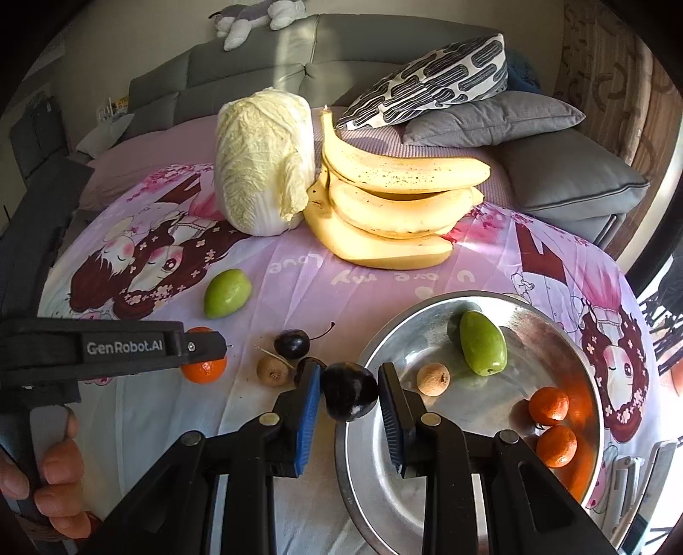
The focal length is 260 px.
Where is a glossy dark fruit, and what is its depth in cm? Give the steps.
Pixel: (349, 391)
Endpoints: (343, 362), (357, 418)
Size in pixels = sqrt((357 - 343)^2 + (418 - 362)^2) = 58 px
Actual size: about 2.9 cm
Depth = focal length * actual size / size in pixels = 260 * 2.9 / 58 = 13.0 cm
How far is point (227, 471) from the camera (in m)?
0.06
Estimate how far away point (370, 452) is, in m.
0.16
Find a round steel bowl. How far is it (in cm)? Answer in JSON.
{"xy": [384, 342], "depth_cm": 18.5}
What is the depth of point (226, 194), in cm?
23.5
